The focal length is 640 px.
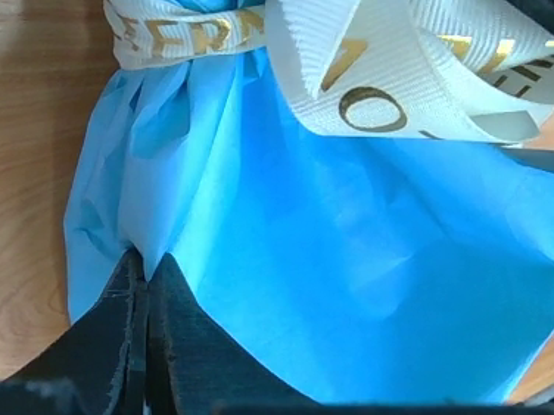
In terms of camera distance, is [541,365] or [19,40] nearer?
[19,40]

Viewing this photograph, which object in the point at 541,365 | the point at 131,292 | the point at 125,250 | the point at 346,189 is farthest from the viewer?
the point at 541,365

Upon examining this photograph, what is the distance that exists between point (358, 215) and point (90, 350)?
86 mm

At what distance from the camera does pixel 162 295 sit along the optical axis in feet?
0.366

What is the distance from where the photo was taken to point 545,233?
14.7 centimetres

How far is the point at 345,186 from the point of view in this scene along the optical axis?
155 millimetres

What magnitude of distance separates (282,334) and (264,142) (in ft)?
0.156

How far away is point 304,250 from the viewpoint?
0.519 feet

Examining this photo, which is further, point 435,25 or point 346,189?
point 346,189

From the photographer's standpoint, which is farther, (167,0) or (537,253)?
(537,253)

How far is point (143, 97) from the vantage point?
5.13 inches

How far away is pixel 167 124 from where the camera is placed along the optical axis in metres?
0.128

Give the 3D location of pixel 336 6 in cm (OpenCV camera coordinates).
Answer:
(0.9, -3.3, 10.8)

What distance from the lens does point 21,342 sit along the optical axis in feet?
0.554

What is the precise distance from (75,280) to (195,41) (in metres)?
0.069

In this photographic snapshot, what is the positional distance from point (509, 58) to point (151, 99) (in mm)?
67

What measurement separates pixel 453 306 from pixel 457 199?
25 mm

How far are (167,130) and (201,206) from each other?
1.7cm

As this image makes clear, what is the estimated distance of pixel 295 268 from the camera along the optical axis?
15.9 centimetres

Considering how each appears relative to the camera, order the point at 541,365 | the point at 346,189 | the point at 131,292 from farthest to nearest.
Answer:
1. the point at 541,365
2. the point at 346,189
3. the point at 131,292

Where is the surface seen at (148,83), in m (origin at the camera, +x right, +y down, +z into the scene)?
(-0.027, -0.026, 0.131)

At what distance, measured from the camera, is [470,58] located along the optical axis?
12.2 cm

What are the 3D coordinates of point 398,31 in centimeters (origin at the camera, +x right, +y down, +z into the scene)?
(2.0, -3.1, 11.5)
